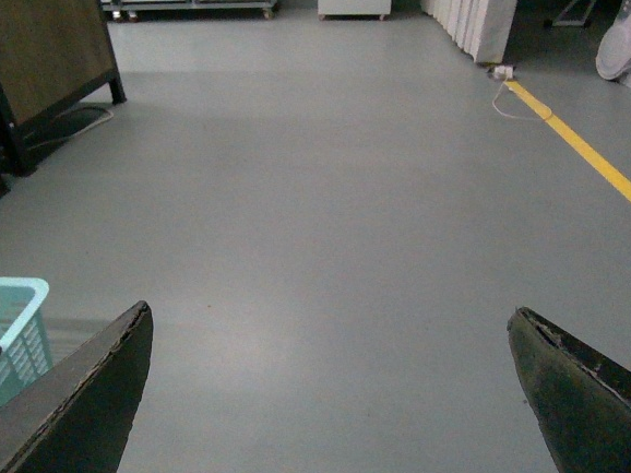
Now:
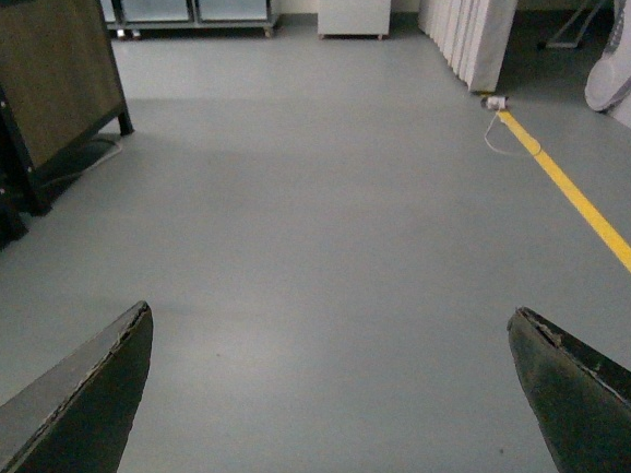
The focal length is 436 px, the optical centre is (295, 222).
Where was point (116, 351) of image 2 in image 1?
on the gripper
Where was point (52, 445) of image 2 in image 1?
on the gripper
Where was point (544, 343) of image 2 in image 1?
on the gripper
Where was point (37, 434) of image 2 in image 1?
on the gripper
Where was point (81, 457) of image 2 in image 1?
on the gripper
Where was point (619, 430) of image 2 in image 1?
on the gripper
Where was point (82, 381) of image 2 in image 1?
on the gripper
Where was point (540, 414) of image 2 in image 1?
on the gripper
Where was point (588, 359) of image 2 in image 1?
on the gripper
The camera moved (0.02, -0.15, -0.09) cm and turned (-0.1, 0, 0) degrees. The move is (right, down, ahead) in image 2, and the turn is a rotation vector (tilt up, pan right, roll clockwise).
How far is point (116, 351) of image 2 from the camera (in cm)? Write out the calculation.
Same point in image 1: it moves with the camera, so can't triangulate
Depth by eye ≈ 8.1 cm
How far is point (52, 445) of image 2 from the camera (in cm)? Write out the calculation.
Same point in image 1: it moves with the camera, so can't triangulate
Depth by eye ≈ 6.5 cm
